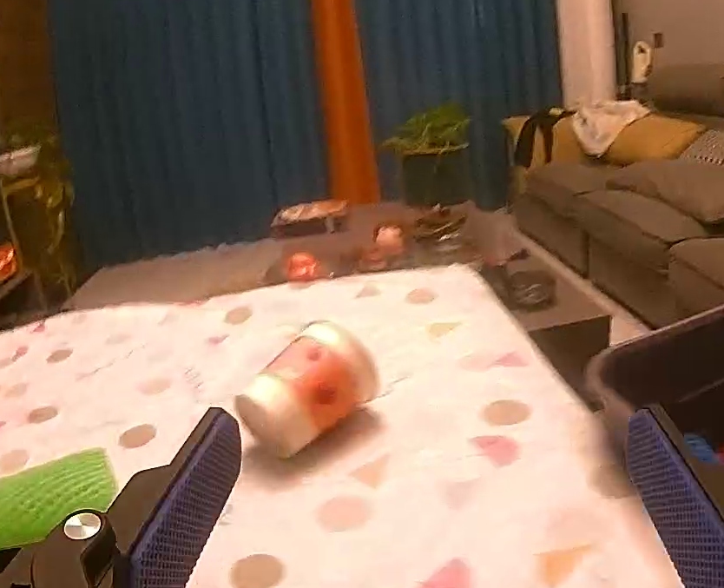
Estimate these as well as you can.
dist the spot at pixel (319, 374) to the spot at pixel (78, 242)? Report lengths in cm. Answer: approx 337.8 centimeters
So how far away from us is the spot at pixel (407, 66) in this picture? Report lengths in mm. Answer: It's 3032 millimeters away.
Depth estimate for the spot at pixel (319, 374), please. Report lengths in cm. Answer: Approximately 34.0 centimeters.
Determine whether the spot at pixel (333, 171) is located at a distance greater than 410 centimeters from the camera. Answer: no
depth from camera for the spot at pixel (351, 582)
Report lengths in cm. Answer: That's 24.2 centimeters.
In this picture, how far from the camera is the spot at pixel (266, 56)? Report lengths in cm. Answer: About 295.9 centimeters.
